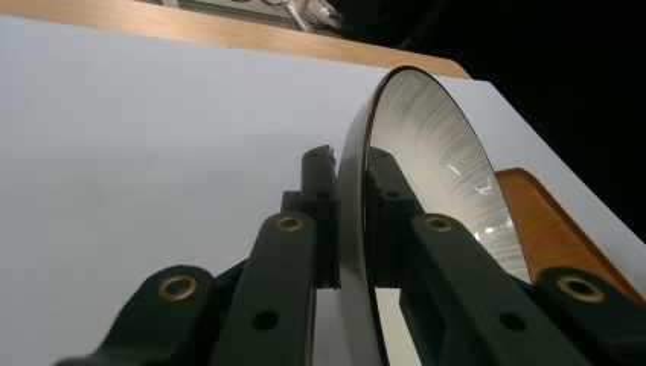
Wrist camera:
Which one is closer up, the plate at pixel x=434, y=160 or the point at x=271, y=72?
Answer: the plate at pixel x=434, y=160
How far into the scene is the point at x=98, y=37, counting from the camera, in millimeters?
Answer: 290 mm
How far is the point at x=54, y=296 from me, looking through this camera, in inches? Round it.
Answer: 7 in
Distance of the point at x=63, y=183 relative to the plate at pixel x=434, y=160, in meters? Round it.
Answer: 0.23 m
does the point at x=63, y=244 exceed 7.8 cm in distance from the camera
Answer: yes
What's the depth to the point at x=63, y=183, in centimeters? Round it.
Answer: 21 cm
